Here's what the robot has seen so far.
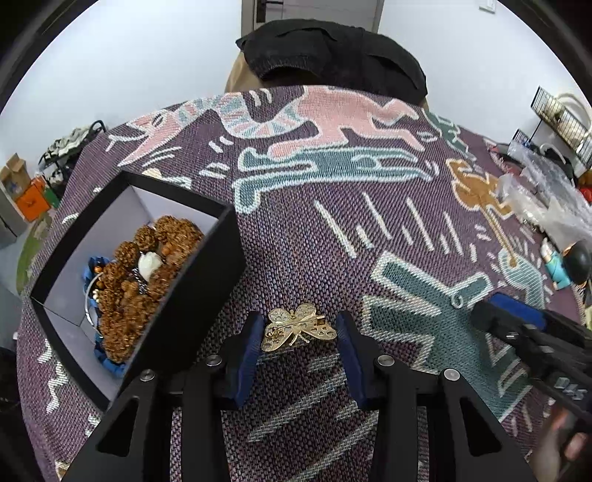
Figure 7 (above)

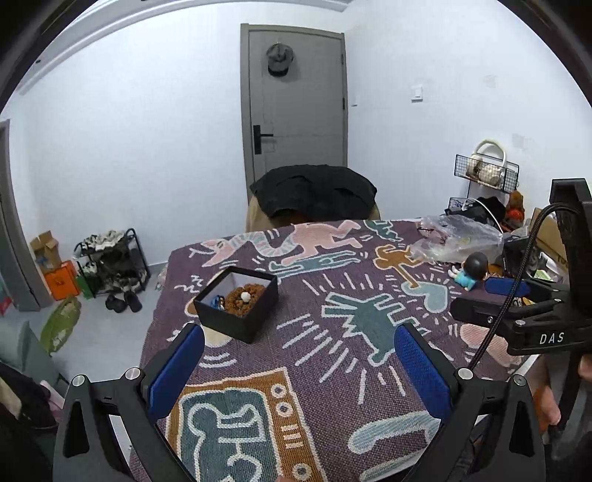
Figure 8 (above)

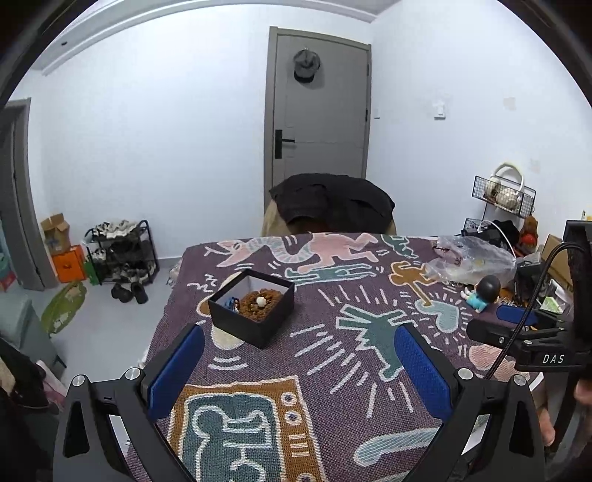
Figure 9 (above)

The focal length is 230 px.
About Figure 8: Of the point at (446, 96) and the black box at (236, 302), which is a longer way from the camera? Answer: The point at (446, 96)
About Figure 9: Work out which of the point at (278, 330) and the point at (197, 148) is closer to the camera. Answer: The point at (278, 330)
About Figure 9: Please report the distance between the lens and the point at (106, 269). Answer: 1526 mm
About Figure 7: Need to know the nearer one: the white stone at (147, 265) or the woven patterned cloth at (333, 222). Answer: The white stone
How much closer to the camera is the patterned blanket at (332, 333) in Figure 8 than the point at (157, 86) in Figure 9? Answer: 771 mm
